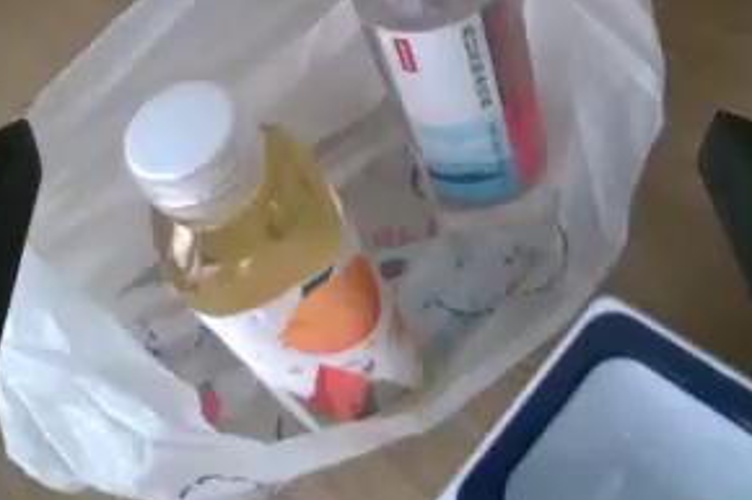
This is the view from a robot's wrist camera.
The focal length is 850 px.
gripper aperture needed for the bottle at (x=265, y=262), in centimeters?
5.9

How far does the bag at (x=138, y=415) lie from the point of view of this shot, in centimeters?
31.8

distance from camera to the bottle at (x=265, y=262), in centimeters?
27.8

